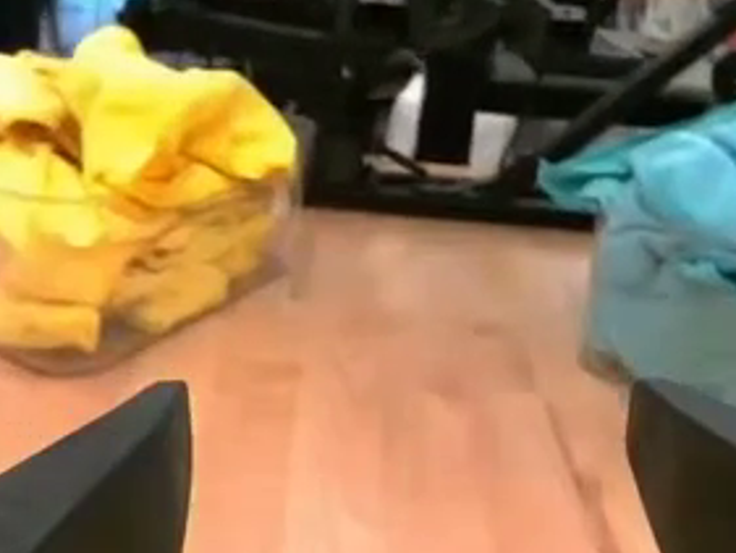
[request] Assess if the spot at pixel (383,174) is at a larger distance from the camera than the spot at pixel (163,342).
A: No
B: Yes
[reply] B
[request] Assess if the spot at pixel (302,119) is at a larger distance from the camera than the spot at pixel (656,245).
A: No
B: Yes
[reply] B
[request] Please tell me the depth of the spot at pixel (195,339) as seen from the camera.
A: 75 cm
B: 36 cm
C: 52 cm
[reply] C
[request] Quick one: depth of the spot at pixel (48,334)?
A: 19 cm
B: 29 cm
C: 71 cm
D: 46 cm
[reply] D
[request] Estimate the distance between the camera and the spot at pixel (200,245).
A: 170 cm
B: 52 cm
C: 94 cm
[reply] B
